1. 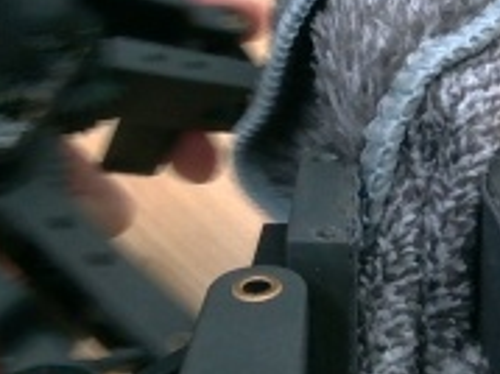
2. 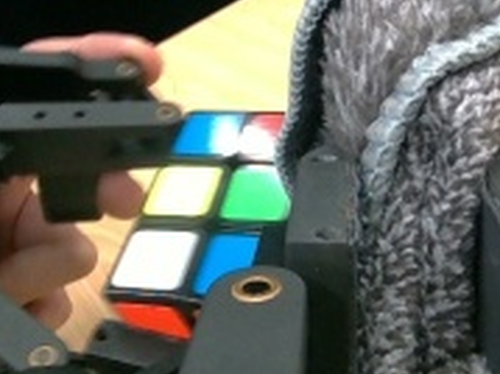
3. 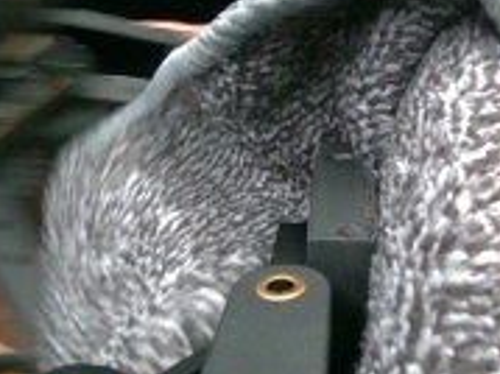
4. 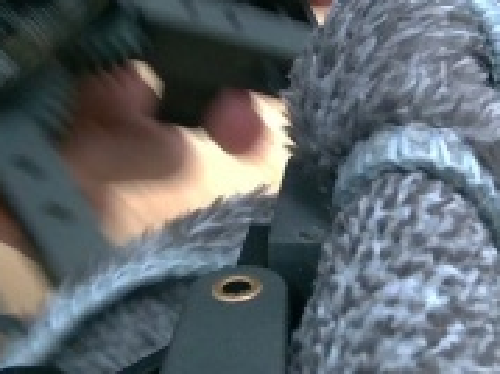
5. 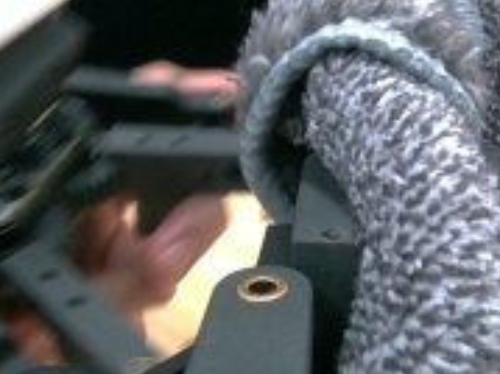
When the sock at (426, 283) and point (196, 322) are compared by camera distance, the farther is point (196, 322).
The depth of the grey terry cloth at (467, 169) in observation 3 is 7.3cm.
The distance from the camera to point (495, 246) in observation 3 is 6.7cm.
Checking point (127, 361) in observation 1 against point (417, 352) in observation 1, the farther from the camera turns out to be point (127, 361) in observation 1.
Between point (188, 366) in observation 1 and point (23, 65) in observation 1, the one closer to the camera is point (188, 366) in observation 1.
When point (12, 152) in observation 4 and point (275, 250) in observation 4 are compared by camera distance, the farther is point (12, 152) in observation 4.
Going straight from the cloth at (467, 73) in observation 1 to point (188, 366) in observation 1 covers 5.7cm.
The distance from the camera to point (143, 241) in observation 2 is 13.8cm.
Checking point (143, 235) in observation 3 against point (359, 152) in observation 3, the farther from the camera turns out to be point (143, 235) in observation 3.
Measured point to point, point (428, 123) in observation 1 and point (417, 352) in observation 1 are 3.4cm apart.
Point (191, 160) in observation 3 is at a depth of 12.7cm.
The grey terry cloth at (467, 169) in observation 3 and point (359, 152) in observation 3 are 2.4cm apart.
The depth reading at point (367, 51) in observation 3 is 9.4cm.
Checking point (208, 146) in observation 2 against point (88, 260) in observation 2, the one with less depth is point (208, 146) in observation 2.
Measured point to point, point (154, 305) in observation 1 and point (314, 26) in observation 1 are 5.9cm apart.
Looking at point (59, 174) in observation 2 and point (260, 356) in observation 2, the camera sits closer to point (260, 356) in observation 2.
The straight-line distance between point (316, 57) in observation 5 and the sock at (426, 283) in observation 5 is 3.9cm.
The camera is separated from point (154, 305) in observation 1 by 11.8cm.
